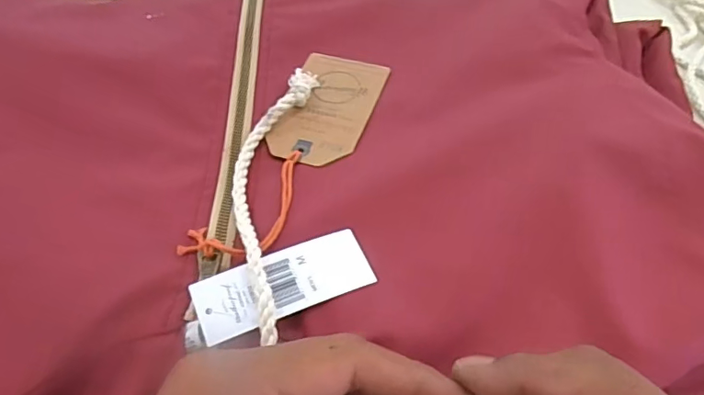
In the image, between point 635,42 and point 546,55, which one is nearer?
point 546,55

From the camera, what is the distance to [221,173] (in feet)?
0.990

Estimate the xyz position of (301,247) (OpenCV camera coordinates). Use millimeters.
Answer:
(-25, 25, 255)

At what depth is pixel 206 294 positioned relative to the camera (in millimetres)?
238

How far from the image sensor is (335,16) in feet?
1.268

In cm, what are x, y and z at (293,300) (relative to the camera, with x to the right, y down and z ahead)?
(-2.7, 4.8, 23.8)

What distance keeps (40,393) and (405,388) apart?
0.158m

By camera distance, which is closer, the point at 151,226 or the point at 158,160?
the point at 151,226

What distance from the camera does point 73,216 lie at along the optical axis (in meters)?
0.264

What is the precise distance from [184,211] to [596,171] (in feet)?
0.696

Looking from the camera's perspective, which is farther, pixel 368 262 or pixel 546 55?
pixel 546 55

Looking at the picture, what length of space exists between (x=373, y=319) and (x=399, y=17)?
236 mm

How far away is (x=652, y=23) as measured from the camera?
1.360ft

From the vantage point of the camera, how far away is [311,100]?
336 millimetres

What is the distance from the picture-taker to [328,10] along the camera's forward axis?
1.280 ft

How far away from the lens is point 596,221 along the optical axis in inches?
9.59

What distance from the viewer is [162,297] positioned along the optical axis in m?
0.244

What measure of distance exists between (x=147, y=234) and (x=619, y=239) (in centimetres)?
22.8

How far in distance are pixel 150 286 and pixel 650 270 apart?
0.231 metres

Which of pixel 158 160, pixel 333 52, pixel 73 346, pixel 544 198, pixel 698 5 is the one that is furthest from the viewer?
pixel 698 5

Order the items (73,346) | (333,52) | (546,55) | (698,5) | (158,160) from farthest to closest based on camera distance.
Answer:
(698,5) > (333,52) > (546,55) > (158,160) > (73,346)

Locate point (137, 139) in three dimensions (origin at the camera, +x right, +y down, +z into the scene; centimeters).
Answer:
(-12.6, -3.4, 30.5)

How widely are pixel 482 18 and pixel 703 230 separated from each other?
19.6cm
